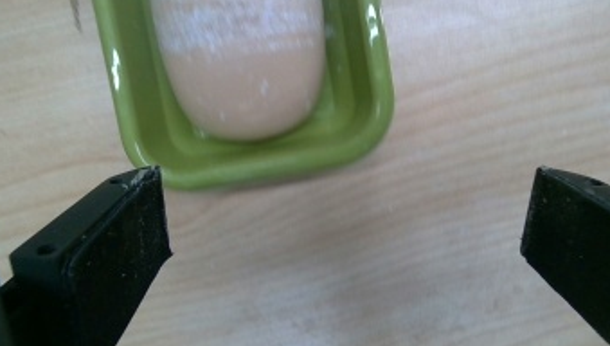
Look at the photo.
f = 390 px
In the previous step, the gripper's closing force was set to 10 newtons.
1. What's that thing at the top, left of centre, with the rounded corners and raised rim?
A green dish or tray
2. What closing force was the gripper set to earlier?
The gripper's closing force was set to 10 newtons.
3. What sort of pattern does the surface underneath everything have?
Light wood grain
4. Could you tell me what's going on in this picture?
Two black gripper fingers reach in from the lower sides over a light wooden surface, with a green dish holding a smooth, pale beige object at the top.
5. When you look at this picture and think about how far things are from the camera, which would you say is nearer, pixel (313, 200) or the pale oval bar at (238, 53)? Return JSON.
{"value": "pale oval bar at (238, 53)"}
